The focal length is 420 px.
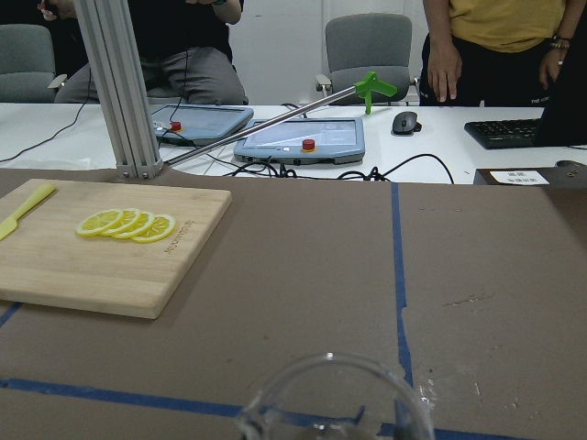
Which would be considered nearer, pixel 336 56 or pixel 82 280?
pixel 82 280

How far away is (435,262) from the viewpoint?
0.480 meters

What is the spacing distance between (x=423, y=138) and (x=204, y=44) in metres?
0.967

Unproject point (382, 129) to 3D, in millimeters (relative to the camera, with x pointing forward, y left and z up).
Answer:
(1111, -231, 233)

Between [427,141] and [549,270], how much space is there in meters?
0.626

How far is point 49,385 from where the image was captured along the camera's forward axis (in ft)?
1.179

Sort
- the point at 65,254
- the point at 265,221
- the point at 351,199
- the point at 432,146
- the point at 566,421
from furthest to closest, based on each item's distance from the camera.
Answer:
the point at 432,146 → the point at 351,199 → the point at 265,221 → the point at 65,254 → the point at 566,421

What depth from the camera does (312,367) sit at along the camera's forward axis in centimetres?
36.3

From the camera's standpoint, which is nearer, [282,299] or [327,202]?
[282,299]

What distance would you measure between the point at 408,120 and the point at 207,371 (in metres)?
0.891

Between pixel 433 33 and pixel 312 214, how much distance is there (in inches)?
34.78

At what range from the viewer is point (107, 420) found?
330 millimetres

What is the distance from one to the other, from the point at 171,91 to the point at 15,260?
47.74 inches

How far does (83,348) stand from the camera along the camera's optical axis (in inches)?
15.47

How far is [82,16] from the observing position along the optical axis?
0.557m

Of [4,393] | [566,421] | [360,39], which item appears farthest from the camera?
[360,39]

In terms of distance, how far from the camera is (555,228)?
52.6cm

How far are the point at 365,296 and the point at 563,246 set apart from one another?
0.830ft

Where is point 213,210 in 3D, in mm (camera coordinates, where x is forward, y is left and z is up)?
(561, 108, 11)

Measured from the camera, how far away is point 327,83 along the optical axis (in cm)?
201.5

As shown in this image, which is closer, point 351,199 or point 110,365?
point 110,365

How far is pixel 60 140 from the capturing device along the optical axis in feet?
3.759

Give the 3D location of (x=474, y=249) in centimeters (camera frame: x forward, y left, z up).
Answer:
(49.7, -21.1, -3.7)
